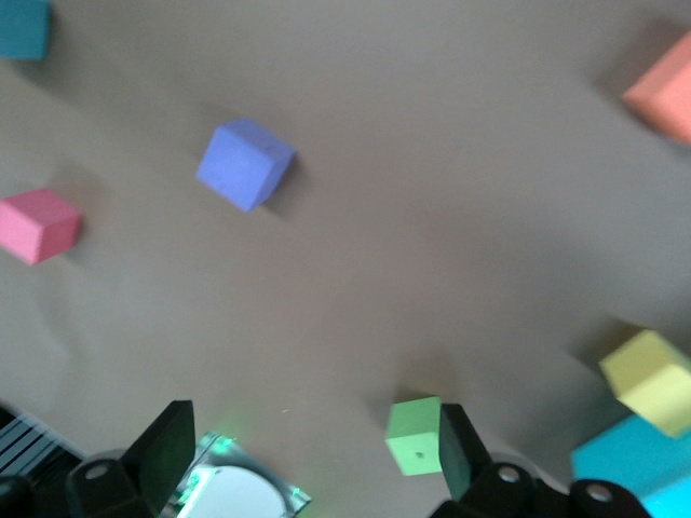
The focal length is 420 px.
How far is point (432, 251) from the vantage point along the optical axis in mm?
445

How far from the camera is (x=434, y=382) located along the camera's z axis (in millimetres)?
511

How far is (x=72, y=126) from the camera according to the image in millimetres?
487

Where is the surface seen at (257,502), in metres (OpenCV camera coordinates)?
(-0.137, 0.366, 0.627)

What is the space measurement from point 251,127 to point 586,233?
13.62 inches

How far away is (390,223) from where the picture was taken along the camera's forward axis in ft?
1.455

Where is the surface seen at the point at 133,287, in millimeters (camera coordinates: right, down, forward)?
(-291, 36, 564)

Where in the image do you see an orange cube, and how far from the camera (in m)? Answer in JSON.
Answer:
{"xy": [664, 97], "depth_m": 0.298}

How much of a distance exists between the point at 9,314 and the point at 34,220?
0.874 feet

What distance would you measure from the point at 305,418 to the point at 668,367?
1.402 ft

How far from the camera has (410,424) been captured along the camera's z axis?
0.491m

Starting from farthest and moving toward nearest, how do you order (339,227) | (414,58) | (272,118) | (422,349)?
(422,349) → (339,227) → (272,118) → (414,58)

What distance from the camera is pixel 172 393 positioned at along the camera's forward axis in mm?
629

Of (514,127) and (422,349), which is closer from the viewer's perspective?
(514,127)

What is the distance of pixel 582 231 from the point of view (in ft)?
1.316

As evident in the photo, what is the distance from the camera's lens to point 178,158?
47.1 centimetres

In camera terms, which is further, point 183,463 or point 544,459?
point 544,459

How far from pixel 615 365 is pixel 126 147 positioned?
1.927ft
